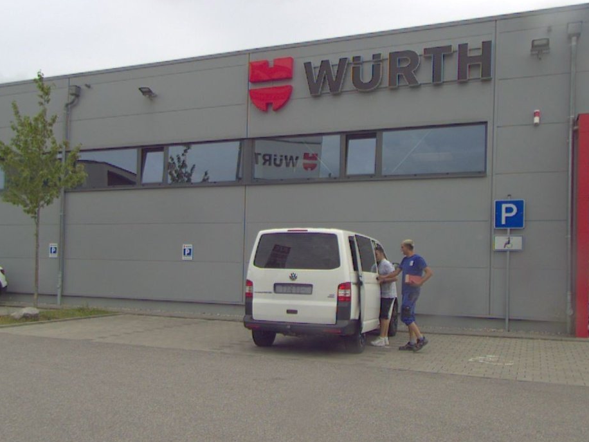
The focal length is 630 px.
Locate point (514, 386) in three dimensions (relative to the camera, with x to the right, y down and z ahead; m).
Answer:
(2.55, 1.87, 7.61)

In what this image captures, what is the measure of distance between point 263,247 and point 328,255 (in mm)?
1142

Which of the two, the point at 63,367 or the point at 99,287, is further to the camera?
the point at 99,287

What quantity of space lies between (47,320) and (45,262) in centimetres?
621

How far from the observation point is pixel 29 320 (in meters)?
13.1

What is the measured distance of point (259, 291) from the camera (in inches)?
400

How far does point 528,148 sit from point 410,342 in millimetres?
5744

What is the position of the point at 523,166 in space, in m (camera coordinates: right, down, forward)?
(4.91, -1.11, 14.41)

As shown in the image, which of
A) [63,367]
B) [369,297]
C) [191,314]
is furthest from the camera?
[191,314]

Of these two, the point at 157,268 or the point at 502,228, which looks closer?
the point at 502,228

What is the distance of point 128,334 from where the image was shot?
1103 cm

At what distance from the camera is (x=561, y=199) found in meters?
14.1

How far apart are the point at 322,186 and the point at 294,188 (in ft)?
2.42

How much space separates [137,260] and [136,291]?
2.76 ft

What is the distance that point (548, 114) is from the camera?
1434 cm

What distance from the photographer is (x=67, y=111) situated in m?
18.8

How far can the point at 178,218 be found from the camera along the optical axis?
1719 cm

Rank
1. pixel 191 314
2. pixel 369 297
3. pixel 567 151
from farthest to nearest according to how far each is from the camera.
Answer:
pixel 191 314, pixel 567 151, pixel 369 297

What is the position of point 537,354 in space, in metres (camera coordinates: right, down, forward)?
(3.82, 2.04, 10.39)

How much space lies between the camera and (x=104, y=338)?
409 inches

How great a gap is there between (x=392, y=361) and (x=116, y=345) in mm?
4262

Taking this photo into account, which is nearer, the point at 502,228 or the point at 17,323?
the point at 17,323

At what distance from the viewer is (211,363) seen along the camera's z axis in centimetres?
849
